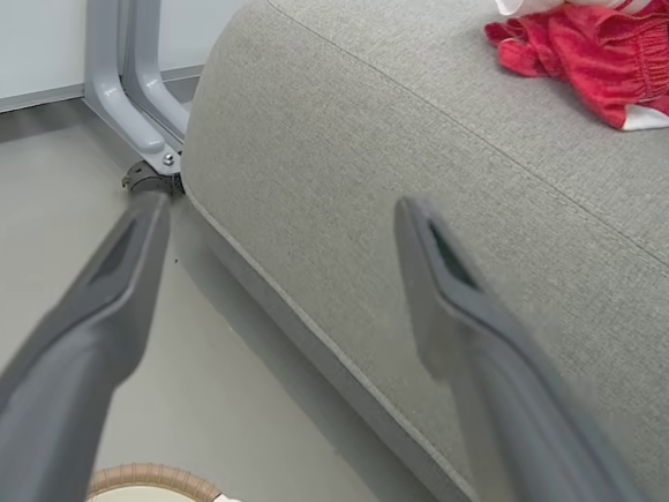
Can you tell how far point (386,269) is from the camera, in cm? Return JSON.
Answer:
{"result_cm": 41}
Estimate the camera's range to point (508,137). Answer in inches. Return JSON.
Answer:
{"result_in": 15}
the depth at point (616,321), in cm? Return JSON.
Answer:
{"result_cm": 34}
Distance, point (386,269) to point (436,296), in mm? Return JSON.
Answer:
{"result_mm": 327}
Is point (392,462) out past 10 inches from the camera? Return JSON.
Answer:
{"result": true}
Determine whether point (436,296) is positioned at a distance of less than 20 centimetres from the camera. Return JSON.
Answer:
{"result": true}
